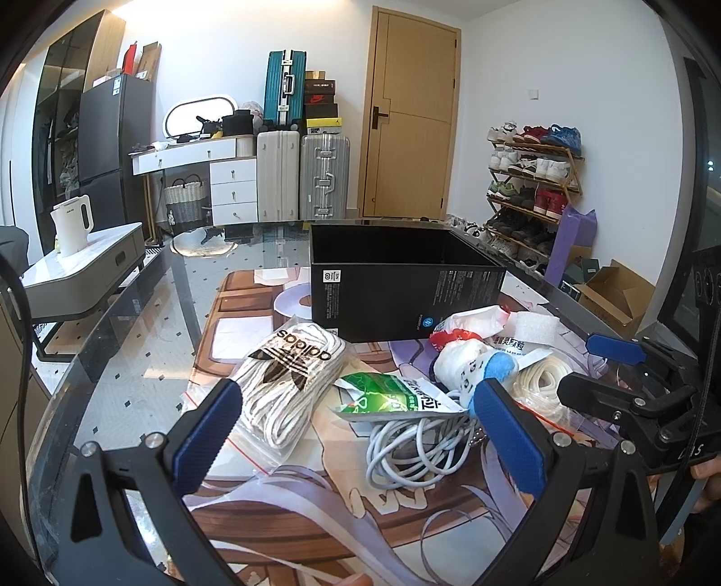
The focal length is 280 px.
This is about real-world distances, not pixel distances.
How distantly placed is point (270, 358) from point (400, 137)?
2563mm

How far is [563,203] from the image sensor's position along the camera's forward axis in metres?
1.16

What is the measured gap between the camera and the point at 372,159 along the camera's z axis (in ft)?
7.41

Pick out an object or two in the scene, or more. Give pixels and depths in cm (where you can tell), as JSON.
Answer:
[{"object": "white plush toy", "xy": [469, 361]}, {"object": "red-and-white bag", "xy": [469, 325], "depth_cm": 20.1}, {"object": "open black box", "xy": [406, 289], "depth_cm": 22.1}, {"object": "kettle", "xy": [72, 226]}, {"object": "shoe rack", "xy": [532, 180], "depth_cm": 135.2}, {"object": "coiled white cable", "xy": [415, 446]}]

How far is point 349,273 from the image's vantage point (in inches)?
8.10

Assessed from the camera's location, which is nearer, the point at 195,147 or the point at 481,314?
the point at 481,314

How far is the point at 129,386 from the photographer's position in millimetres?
164

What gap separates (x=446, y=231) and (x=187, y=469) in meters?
0.34

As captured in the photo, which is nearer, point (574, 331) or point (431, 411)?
point (431, 411)

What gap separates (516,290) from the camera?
37.0cm

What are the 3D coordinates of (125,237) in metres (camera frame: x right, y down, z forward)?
(-0.968, -0.257, 0.822)

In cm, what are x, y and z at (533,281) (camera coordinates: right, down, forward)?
(30.3, -3.1, 41.4)

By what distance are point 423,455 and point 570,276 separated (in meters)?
1.48

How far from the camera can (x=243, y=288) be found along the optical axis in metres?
0.31

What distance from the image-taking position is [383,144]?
7.211 ft

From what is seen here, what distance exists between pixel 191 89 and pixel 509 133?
2.44m

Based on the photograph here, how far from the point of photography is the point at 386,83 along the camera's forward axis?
6.202ft

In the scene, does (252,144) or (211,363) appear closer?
(211,363)
